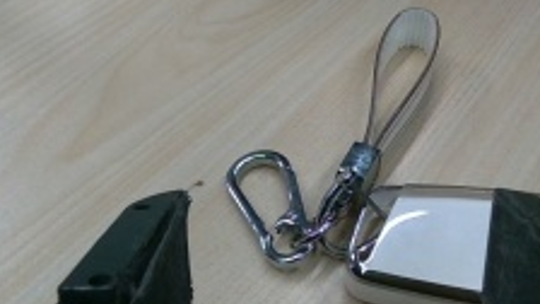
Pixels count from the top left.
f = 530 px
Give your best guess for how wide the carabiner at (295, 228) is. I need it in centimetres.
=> 1.8 cm.
